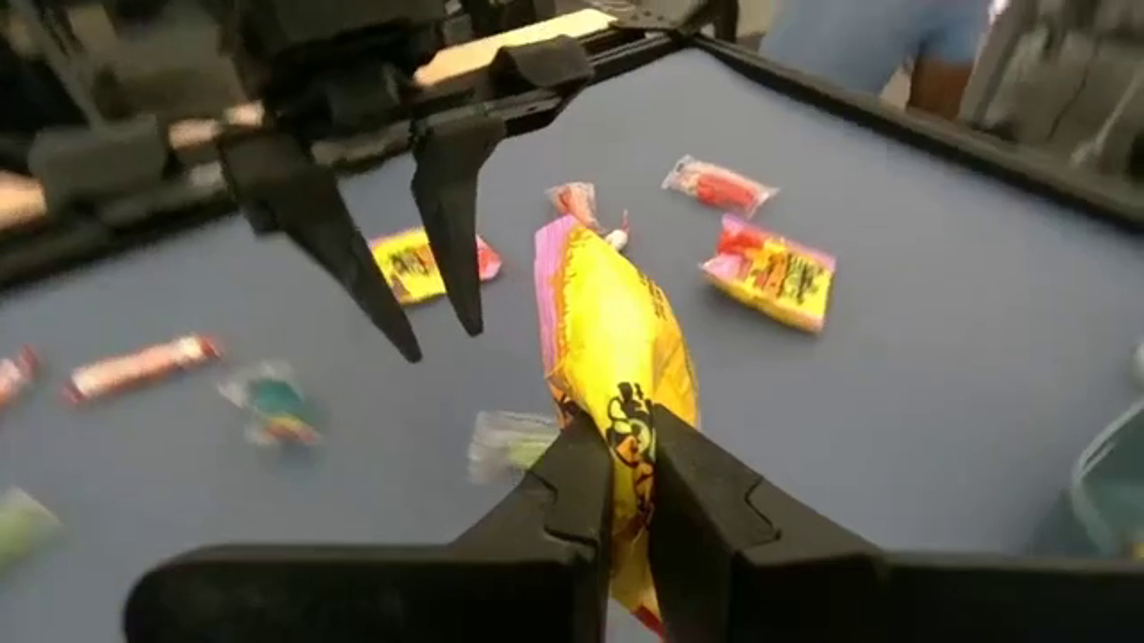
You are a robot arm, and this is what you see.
<question>Considering only the yellow packet at x=614, y=347 and the candy at x=769, y=270, is the yellow packet at x=614, y=347 in the foreground or the background?</question>
<answer>The foreground</answer>
<question>Swinging the camera to the right, is the candy at x=769, y=270 lost from view earlier or later than the middle of the current shot?</question>
<answer>Later</answer>
<question>Pushing it away from the image centre, which direction does the candy at x=769, y=270 go: right or left?</question>
<answer>Right</answer>
